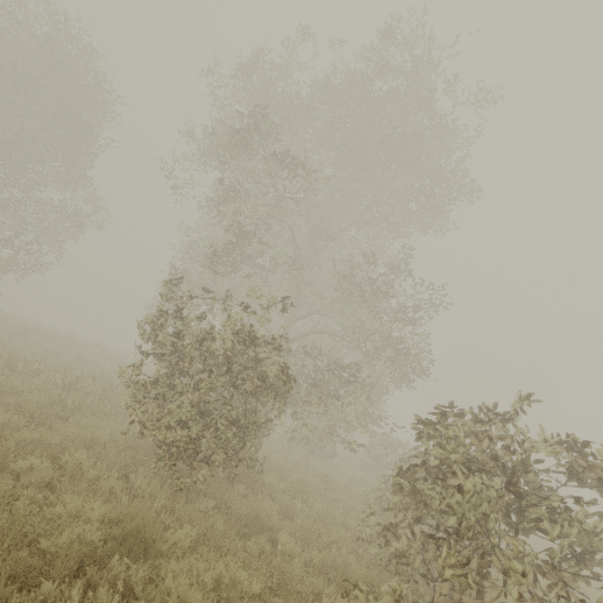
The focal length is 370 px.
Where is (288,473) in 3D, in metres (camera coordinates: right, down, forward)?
(-0.40, 5.04, 10.57)

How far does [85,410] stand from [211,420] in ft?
14.1

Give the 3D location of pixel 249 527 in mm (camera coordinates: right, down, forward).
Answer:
(-912, 3979, 6281)

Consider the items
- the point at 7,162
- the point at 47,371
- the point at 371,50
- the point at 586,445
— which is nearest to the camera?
the point at 586,445

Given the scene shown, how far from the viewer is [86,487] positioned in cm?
562

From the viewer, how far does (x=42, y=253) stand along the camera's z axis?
790 inches

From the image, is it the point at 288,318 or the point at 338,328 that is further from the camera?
the point at 338,328

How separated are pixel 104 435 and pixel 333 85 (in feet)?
53.8

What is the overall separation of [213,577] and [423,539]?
311 centimetres

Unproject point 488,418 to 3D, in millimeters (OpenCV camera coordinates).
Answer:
(2890, 1834, 5695)

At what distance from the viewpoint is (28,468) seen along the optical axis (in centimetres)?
528

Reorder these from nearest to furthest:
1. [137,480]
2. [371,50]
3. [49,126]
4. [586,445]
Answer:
[586,445] → [137,480] → [371,50] → [49,126]

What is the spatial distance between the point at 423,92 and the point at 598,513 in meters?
16.1

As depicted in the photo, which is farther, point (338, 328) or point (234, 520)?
point (338, 328)

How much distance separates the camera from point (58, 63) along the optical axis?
60.7 ft

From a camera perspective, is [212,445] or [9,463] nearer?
[9,463]

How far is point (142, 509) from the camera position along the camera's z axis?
14.4 feet

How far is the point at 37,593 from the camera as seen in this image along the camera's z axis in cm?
334

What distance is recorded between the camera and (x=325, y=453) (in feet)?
53.4

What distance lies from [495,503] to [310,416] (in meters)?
12.0

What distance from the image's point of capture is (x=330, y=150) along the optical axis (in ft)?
56.1
